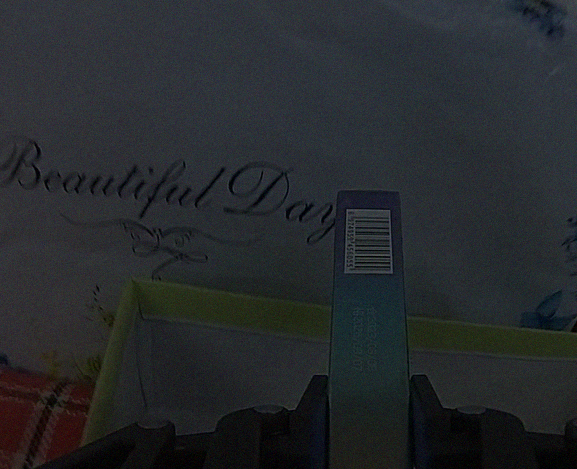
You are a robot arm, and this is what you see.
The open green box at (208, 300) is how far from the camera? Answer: Approximately 0.232 m
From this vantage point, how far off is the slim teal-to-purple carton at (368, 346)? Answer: Approximately 0.132 m
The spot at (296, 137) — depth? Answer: Approximately 0.221 m
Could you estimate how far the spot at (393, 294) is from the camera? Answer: Approximately 0.147 m
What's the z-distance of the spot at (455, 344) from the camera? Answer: Approximately 0.245 m
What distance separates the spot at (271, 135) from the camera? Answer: Approximately 0.220 m
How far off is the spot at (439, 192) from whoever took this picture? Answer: Approximately 0.235 m
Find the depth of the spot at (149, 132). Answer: Approximately 0.218 m
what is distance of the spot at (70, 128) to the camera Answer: Approximately 0.216 m
